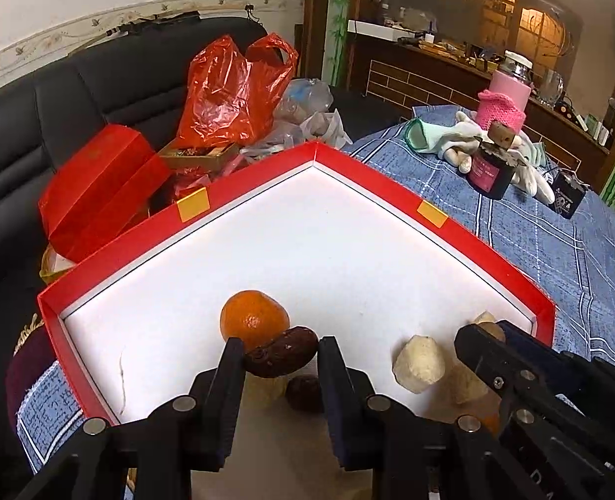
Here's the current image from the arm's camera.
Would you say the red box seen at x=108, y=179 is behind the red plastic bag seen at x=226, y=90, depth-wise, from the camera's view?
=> No
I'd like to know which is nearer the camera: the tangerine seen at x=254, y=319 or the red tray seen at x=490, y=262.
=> The tangerine
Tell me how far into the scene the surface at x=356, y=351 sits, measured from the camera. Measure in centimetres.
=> About 16.8cm
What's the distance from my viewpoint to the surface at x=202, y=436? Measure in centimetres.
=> About 6.5cm
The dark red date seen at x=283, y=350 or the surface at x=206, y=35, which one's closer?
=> The dark red date seen at x=283, y=350
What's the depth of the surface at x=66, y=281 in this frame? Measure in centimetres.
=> About 14.0cm
